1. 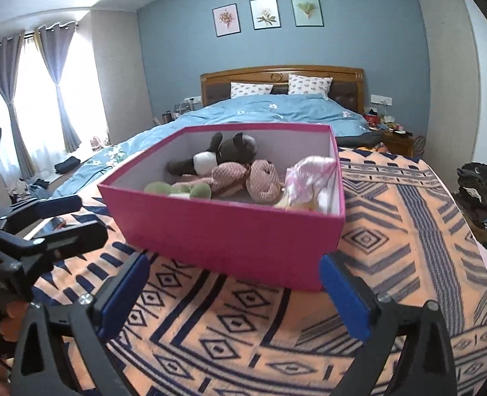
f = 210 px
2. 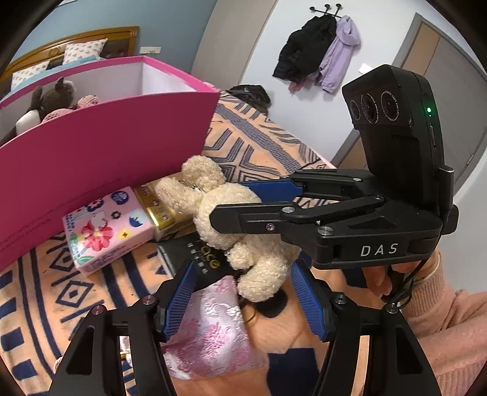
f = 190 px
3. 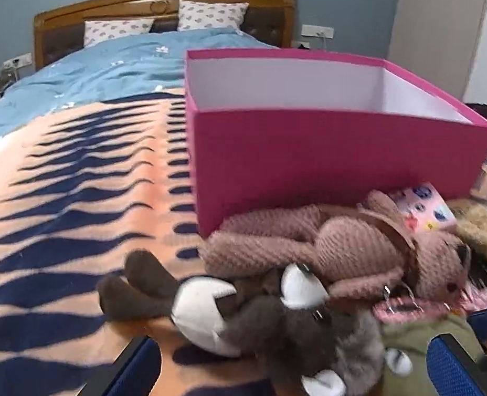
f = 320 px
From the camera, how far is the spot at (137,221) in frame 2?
About 12.9 cm from the camera.
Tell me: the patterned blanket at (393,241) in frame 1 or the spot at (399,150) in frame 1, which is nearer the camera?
The patterned blanket at (393,241) in frame 1 is in front.
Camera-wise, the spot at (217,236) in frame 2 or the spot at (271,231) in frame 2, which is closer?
Going with the spot at (271,231) in frame 2.
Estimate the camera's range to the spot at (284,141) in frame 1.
Approximately 35.1 cm.
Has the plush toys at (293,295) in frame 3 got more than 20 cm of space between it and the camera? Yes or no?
no
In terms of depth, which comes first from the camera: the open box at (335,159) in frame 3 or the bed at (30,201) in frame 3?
The open box is the nearer one.
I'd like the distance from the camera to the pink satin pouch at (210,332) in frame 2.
Maybe 9.9 cm.
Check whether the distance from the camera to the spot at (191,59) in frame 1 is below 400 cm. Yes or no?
yes
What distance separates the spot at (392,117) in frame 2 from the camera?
Looks like 6.6 cm.
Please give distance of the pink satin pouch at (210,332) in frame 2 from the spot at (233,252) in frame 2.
Estimated: 5.6 cm.
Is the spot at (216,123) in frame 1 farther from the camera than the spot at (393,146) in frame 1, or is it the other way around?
The spot at (393,146) in frame 1 is further away.
